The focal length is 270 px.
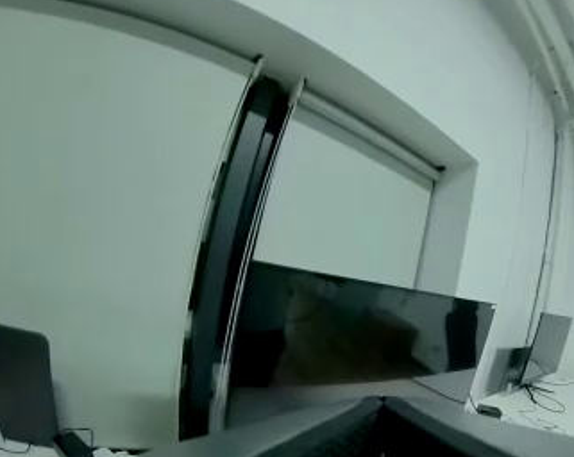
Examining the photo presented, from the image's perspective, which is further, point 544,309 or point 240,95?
point 544,309

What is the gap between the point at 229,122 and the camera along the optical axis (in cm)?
74.7

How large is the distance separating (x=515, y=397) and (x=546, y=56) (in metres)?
2.01

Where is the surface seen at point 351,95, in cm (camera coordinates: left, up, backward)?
(-18.2, 42.9, -82.3)

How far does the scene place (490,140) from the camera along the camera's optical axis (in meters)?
0.96

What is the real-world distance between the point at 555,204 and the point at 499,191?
2.984ft

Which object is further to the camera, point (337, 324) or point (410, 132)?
point (410, 132)

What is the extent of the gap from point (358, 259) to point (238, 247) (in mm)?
410

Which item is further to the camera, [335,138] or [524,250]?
[524,250]

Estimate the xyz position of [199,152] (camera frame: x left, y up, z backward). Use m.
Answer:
(0.226, 0.193, -0.719)

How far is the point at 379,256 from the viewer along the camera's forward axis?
0.97 m

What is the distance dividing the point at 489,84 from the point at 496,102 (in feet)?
0.31

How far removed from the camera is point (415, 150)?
3.315 feet

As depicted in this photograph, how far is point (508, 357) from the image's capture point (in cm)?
96.6

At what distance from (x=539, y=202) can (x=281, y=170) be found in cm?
158.4

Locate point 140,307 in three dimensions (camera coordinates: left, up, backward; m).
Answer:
(0.366, -0.180, -0.653)

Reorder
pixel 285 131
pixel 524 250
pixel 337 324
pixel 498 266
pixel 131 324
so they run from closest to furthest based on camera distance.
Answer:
pixel 337 324 → pixel 131 324 → pixel 285 131 → pixel 498 266 → pixel 524 250

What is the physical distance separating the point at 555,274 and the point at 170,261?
6.803 feet

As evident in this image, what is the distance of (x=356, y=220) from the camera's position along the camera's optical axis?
3.060 feet

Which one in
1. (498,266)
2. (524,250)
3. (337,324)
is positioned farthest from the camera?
(524,250)

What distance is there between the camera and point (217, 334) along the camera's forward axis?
78.9cm

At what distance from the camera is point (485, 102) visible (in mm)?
956

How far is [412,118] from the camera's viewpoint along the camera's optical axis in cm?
82.8
